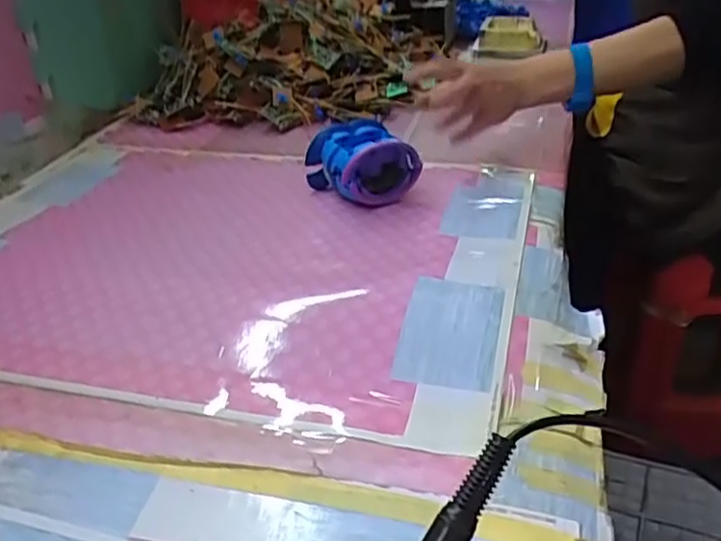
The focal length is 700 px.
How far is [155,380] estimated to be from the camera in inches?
19.63

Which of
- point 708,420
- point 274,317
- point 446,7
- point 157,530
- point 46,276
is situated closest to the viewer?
point 157,530

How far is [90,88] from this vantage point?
2.865 feet

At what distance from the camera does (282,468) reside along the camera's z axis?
421mm

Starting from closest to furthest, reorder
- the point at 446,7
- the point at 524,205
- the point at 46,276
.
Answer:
the point at 46,276, the point at 524,205, the point at 446,7

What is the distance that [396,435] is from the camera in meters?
0.447

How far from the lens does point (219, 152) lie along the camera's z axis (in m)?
0.832

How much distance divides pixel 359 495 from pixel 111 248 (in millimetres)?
353

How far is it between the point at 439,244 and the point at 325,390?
19.1 cm

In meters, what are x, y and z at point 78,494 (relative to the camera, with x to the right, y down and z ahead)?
(-0.168, 0.134, 0.415)

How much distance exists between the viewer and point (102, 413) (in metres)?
0.477

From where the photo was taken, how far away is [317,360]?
1.627 ft

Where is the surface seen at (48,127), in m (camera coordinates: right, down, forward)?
(-0.371, -0.170, 0.827)

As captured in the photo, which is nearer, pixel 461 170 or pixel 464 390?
pixel 464 390

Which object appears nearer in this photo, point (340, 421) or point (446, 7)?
point (340, 421)

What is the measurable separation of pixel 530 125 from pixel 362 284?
38.0cm

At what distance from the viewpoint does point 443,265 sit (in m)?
0.575

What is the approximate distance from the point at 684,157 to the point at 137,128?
2.425 feet

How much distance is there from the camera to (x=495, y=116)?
800 mm

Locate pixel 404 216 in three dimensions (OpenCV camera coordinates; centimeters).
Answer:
(4.2, -5.2, 65.9)

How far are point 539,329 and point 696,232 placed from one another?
0.722 m

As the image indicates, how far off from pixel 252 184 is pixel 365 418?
362 mm

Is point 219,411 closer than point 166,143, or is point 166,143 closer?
point 219,411
